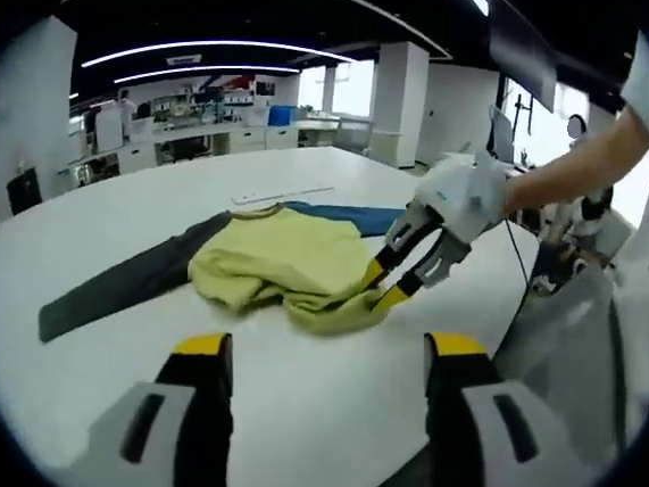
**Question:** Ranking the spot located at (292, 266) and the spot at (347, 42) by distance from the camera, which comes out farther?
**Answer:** The spot at (347, 42).

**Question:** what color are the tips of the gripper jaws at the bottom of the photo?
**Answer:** the tips of the jaws are yellow.

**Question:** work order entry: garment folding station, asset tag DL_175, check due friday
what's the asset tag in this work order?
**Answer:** DL_175

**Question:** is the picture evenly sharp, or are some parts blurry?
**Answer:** some parts are blurry, especially the gripper jaws closest to the camera.

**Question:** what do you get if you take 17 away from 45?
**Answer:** 28

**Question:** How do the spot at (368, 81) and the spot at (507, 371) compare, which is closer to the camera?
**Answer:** The spot at (507, 371).

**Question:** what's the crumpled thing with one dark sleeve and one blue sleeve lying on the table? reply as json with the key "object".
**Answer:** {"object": "long-sleeved shirt"}

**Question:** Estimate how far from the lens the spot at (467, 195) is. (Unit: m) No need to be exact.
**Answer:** Approx. 0.17m.

